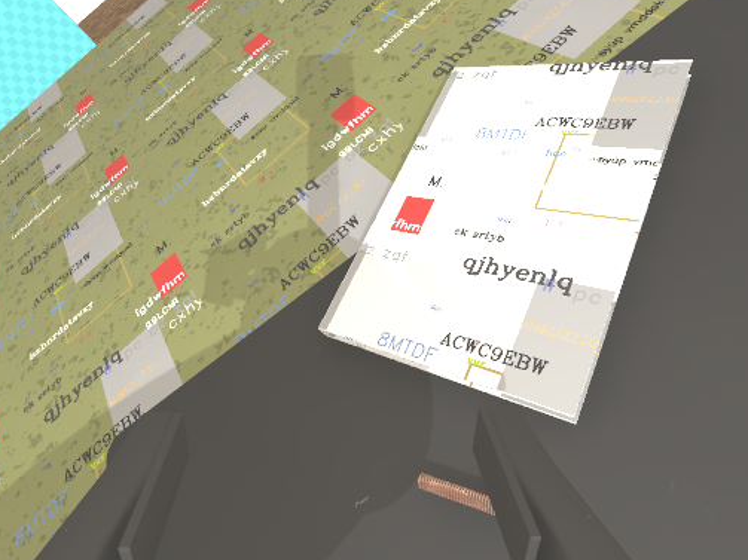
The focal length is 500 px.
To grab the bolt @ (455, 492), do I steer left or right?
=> right
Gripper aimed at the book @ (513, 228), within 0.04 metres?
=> No
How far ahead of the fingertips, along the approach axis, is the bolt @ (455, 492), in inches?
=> 1.7
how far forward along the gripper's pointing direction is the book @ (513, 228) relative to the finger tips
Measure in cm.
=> 12.5
